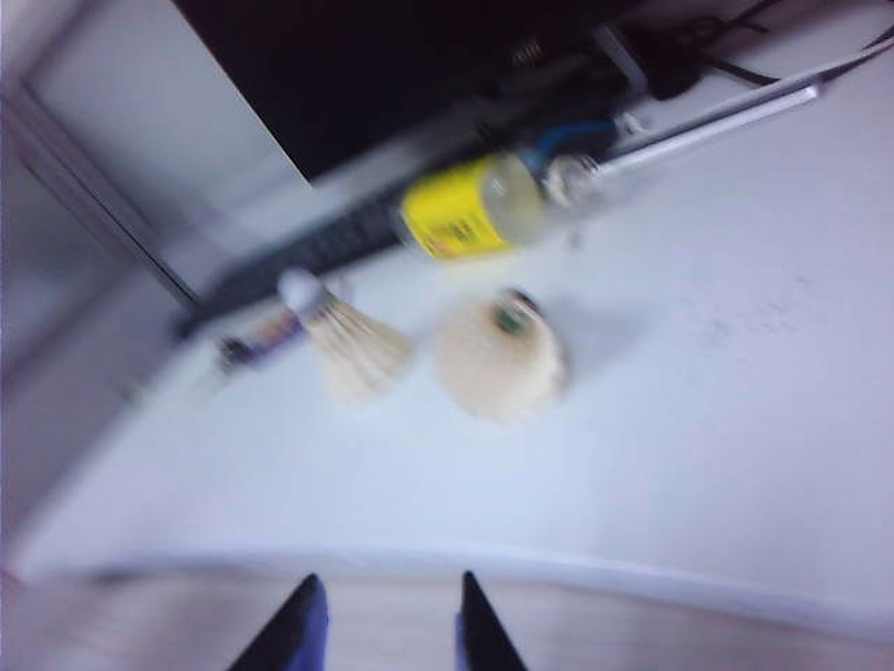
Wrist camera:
range to the cream feather shuttlecock at (497, 350) from gripper tips - 10 inches
